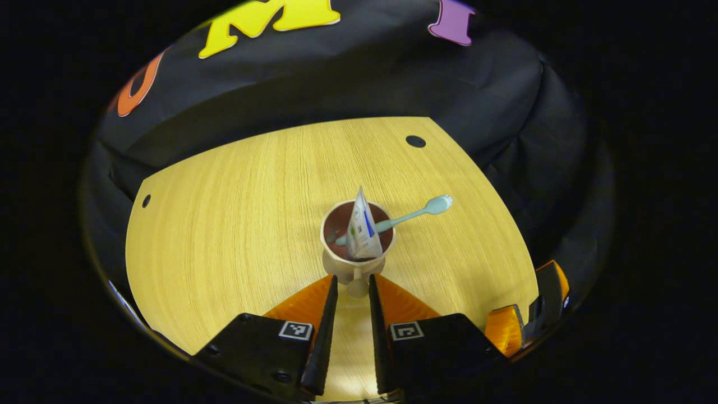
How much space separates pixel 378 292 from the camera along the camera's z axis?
110 mm

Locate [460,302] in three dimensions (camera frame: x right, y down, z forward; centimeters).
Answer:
(15.4, 16.2, 19.6)

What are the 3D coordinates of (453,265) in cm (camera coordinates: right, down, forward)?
(14.8, 10.1, 23.1)

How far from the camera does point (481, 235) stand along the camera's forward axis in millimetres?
262

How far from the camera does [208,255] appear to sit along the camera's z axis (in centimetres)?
20.8

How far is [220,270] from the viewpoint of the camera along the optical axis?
19.9 centimetres

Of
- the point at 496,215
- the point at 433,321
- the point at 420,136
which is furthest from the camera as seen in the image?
the point at 420,136

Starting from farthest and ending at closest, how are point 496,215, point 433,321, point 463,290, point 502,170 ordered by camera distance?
point 502,170 → point 496,215 → point 463,290 → point 433,321

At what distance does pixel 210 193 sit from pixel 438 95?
593mm

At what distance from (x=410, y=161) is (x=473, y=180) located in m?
0.158

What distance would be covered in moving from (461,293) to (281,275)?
0.261 metres

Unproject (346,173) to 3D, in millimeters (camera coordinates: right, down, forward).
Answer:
(-17, -67, 308)

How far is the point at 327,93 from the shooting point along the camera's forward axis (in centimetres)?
30.5

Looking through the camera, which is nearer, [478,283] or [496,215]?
[478,283]

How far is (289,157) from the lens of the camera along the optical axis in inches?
12.43

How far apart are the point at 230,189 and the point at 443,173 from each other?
424 millimetres

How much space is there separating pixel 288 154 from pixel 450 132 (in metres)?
0.449

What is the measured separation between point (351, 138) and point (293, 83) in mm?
186

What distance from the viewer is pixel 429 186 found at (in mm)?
314

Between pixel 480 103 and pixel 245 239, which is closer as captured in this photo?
pixel 245 239

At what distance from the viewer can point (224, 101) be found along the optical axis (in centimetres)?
21.3

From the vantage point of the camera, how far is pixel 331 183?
29.3 cm
